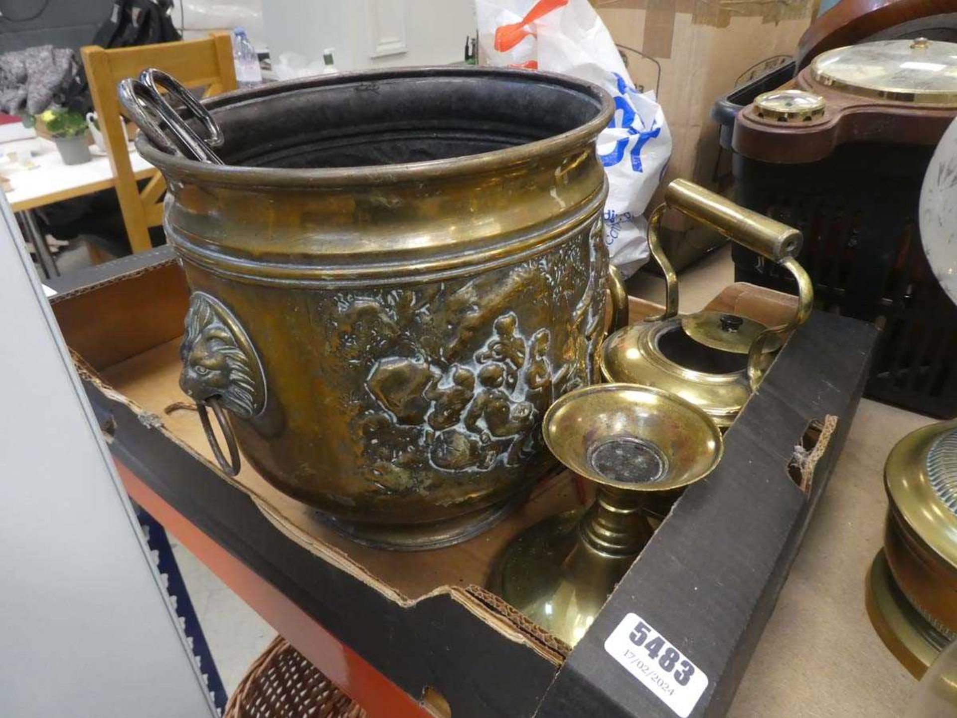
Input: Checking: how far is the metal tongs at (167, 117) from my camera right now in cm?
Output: 67.3 centimetres
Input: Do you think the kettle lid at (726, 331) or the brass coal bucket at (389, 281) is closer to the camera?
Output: the brass coal bucket
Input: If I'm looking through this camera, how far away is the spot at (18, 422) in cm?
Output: 67.5 centimetres
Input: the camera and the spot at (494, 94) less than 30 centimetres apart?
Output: no
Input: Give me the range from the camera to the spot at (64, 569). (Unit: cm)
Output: 74.0 centimetres
